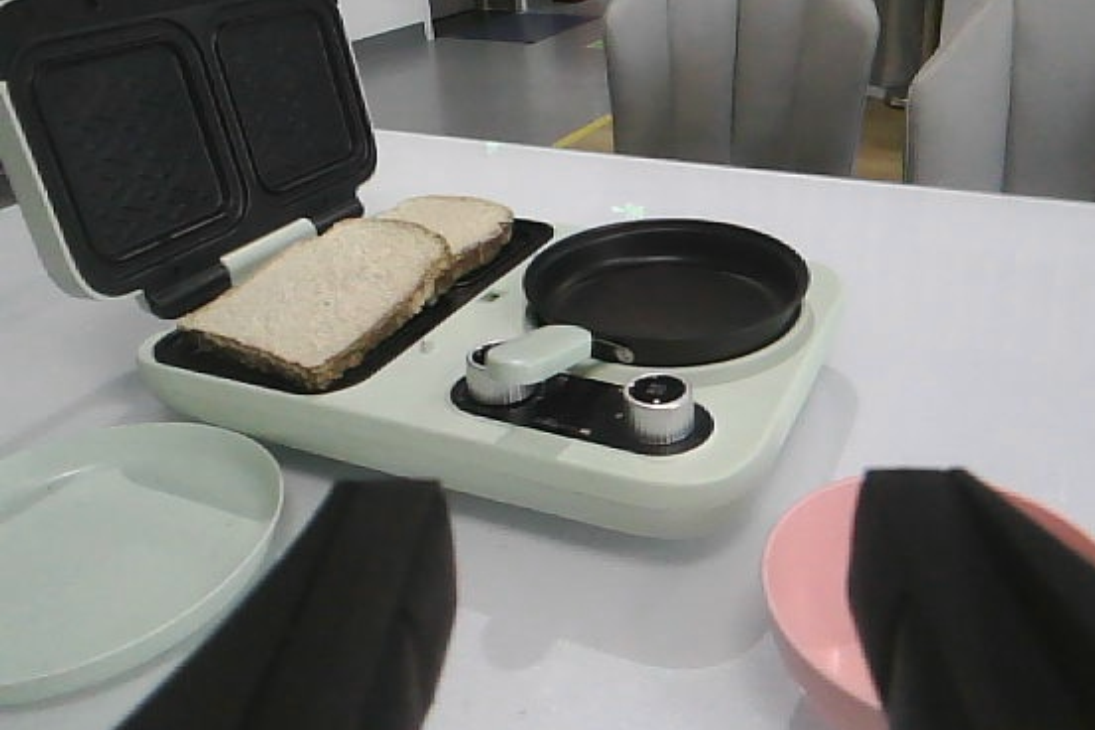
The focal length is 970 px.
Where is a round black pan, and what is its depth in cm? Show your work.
Position in the image: (671, 290)
Endpoints: (526, 292), (804, 292)
Span in the image = 804 - 526 = 278 px
Physical span ≈ 15.6 cm
Distance from the camera = focal length × physical span / span in the image = 970 × 15.6 / 278 = 54.4 cm
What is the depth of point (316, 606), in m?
0.084
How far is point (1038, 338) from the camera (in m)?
0.640
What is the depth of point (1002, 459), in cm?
52.0
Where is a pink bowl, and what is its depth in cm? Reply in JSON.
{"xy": [808, 544], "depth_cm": 39.0}
